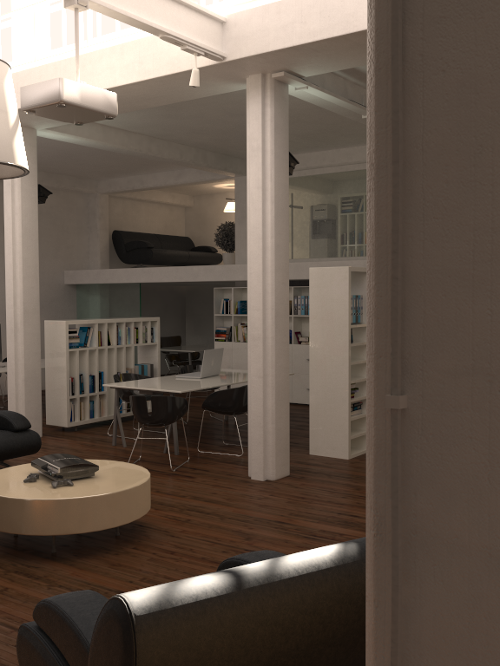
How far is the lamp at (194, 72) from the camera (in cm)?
849.6
